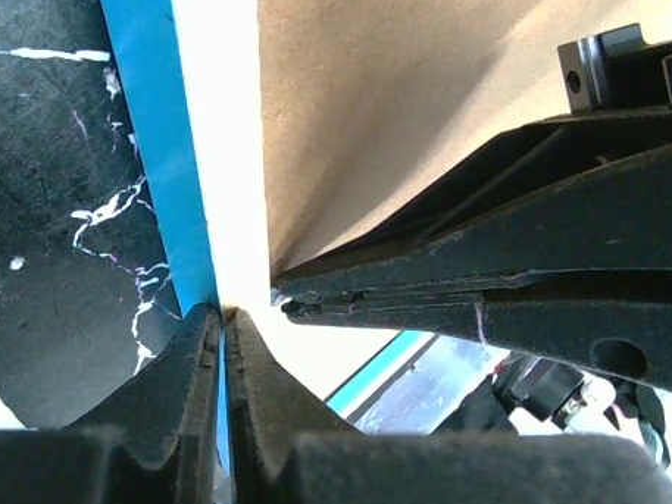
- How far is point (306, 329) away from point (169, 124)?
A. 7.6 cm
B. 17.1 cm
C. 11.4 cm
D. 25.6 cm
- C. 11.4 cm
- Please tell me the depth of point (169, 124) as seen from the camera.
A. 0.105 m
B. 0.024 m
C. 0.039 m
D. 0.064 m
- A. 0.105 m
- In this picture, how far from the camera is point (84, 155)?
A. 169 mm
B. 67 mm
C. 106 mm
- C. 106 mm
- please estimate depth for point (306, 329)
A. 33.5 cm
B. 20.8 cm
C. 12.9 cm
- B. 20.8 cm
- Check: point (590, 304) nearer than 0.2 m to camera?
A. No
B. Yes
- B. Yes
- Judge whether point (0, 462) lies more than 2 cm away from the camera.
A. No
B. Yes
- B. Yes
